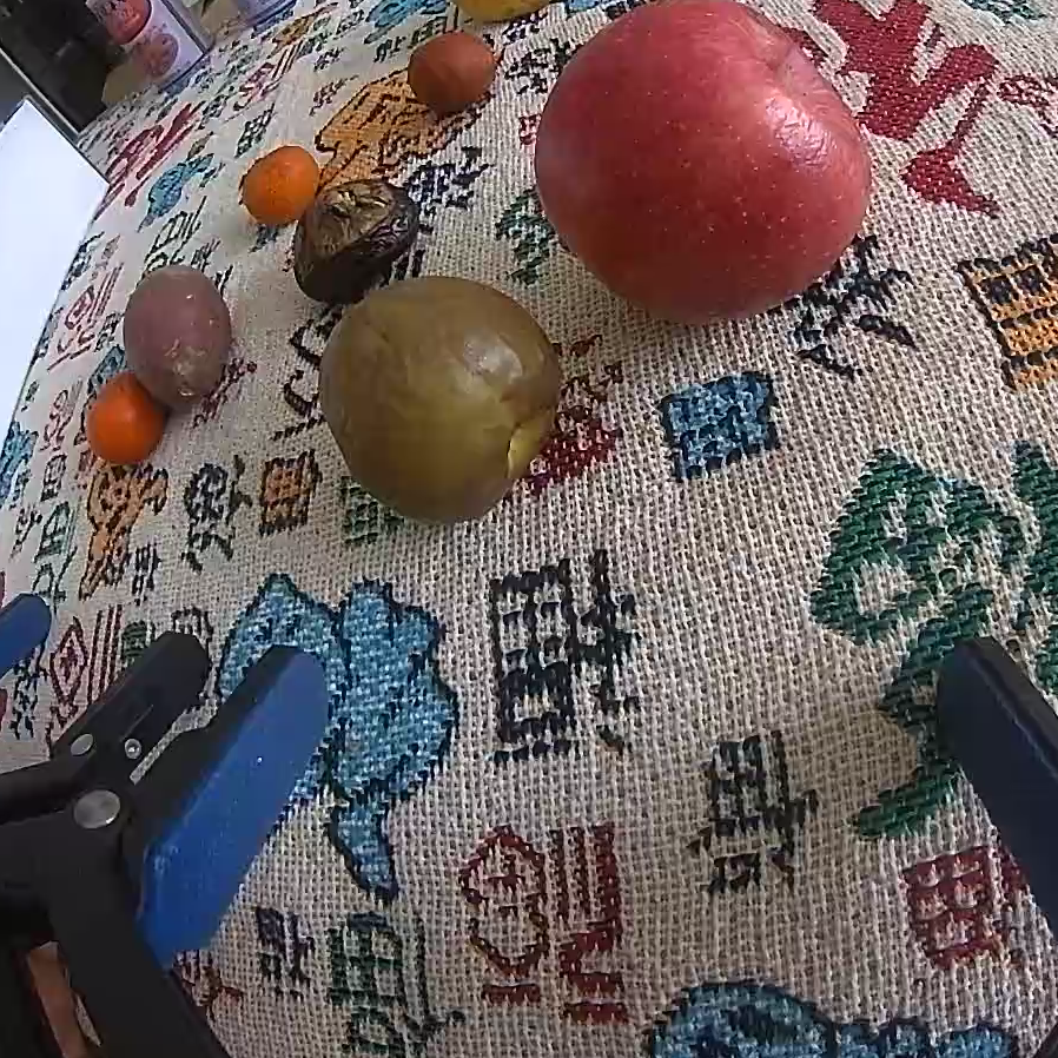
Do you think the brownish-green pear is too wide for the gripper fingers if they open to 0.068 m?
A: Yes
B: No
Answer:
B
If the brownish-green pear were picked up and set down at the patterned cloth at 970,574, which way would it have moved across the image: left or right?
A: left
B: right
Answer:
B
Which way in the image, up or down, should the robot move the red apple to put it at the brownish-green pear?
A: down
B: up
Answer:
A
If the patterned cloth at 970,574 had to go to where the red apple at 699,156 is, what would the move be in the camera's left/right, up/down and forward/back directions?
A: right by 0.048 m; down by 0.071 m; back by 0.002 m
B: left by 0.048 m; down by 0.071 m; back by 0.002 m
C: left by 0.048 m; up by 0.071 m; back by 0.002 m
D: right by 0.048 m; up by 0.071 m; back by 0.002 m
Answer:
C
